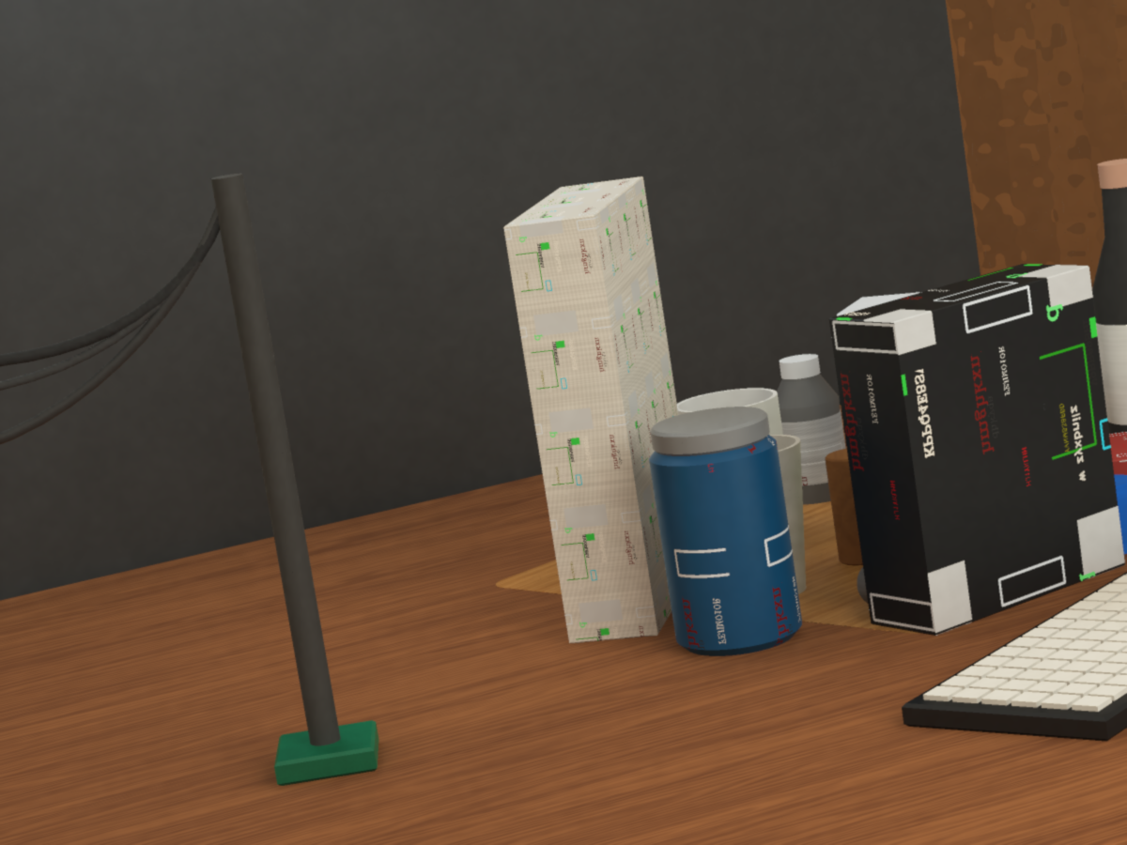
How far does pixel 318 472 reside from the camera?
2.47m

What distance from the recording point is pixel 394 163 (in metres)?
2.46

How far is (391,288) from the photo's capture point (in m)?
2.48

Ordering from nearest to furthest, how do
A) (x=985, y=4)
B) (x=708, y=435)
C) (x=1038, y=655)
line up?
(x=1038, y=655)
(x=708, y=435)
(x=985, y=4)

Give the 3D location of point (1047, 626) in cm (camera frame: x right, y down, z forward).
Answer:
(29.1, 12.3, 177.6)

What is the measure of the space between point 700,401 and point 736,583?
0.33 metres

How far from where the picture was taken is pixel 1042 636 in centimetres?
175.9

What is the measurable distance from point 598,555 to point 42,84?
0.69m

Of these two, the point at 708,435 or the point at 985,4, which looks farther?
the point at 985,4

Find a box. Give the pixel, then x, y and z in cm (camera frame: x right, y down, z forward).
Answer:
[596,397], at (2.2, -1.6, 193.0)

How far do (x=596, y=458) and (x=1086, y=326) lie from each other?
0.33 m

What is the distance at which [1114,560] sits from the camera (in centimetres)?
194.3

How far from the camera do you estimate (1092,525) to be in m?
1.93

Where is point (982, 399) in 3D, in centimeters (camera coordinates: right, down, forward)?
(26.4, -1.4, 186.4)

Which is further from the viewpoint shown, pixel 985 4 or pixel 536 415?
pixel 985 4

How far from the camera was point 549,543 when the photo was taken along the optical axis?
2271mm

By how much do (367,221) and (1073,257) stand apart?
3137mm

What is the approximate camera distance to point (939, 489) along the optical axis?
1.85 m
